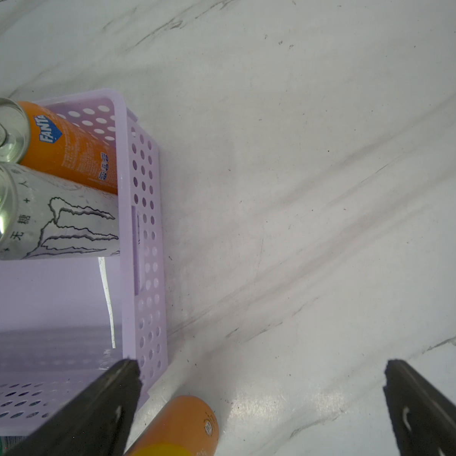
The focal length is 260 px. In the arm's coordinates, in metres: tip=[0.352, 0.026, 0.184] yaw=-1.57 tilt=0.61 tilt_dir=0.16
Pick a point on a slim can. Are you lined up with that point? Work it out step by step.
Slim can: at (9, 212)
Spot straight below the gripper: (282, 305)
Gap right in the picture ≈ -0.148 m
Gap up in the picture ≈ 0.063 m
Picture right, in the arm's axes = (cos(yaw), sin(yaw)) = (cos(-1.57), sin(-1.57)) = (0.001, -1.000)
Picture up, in the arm's axes = (-sin(yaw), cos(yaw)) = (1.000, 0.001)
Move = gap right · picture right + gap up · picture up = -0.148 · (0.001, -1.000) + 0.063 · (1.000, 0.001) = (0.063, 0.148) m
New position = tip + move = (0.352, 0.026) + (0.063, 0.148) = (0.415, 0.174) m
Length of the move = √(0.063² + 0.148²) = 0.161 m
Lined up (within 0.02 m)? 0.161 ≥ 0.02, so no
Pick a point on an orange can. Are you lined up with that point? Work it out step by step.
Orange can: at (181, 433)
Spot straight below the gripper: (282, 305)
Gap right in the picture ≈ -0.079 m
Gap up in the picture ≈ -0.089 m
Picture right, in the arm's axes = (cos(yaw), sin(yaw)) = (cos(-1.57), sin(-1.57)) = (0.001, -1.000)
Picture up, in the arm's axes = (-sin(yaw), cos(yaw)) = (1.000, 0.001)
Move = gap right · picture right + gap up · picture up = -0.079 · (0.001, -1.000) + (-0.089) · (1.000, 0.001) = (-0.089, 0.079) m
New position = tip + move = (0.352, 0.026) + (-0.089, 0.079) = (0.263, 0.105) m
Length of the move = √((-0.089)² + 0.079²) = 0.119 m
Lined up (within 0.02 m)? 0.119 ≥ 0.02, so no
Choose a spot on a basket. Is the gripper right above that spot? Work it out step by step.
Basket: at (67, 319)
Spot straight below the gripper: (282, 305)
Gap right in the picture ≈ -0.242 m
Gap up in the picture ≈ -0.021 m
Picture right, in the arm's axes = (cos(yaw), sin(yaw)) = (cos(-1.57), sin(-1.57)) = (0.001, -1.000)
Picture up, in the arm's axes = (-sin(yaw), cos(yaw)) = (1.000, 0.001)
Move = gap right · picture right + gap up · picture up = -0.242 · (0.001, -1.000) + (-0.021) · (1.000, 0.001) = (-0.021, 0.242) m
New position = tip + move = (0.352, 0.026) + (-0.021, 0.242) = (0.331, 0.268) m
Length of the move = √((-0.021)² + 0.242²) = 0.243 m
Lined up (within 0.02 m)? 0.243 ≥ 0.02, so no
